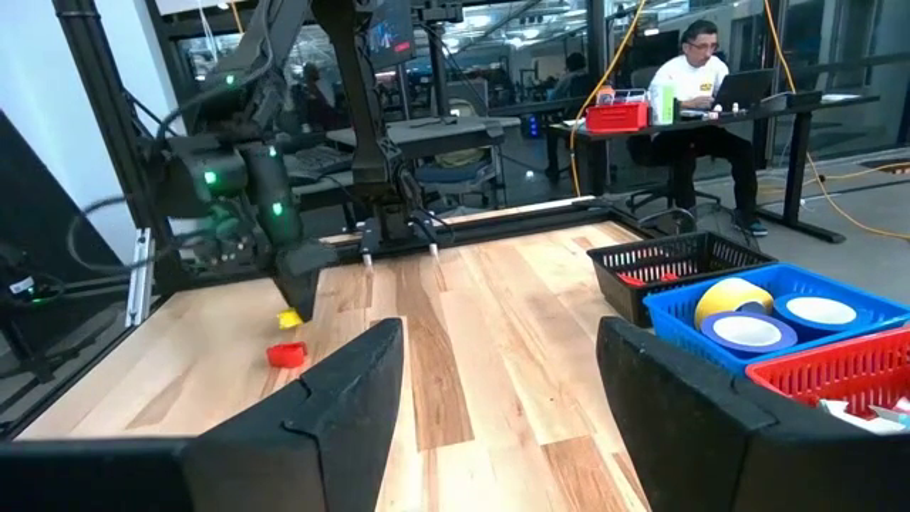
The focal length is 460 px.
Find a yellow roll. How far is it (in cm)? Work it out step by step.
Pixel: (734, 296)
Opposite edges: (697, 306), (767, 292)
Size in pixels = √((767 - 697)² + (306 - 292)²) = 71 px
Real size ≈ 5.6 cm
Depth = focal length × real size / size in pixels = 460 × 5.6 / 71 = 36.3 cm
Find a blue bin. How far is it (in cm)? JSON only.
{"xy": [782, 278], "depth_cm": 41.7}
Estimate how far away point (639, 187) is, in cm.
344.0
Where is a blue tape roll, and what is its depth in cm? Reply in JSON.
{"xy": [816, 315], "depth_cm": 34.8}
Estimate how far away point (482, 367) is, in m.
0.429
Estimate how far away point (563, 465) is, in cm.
30.8
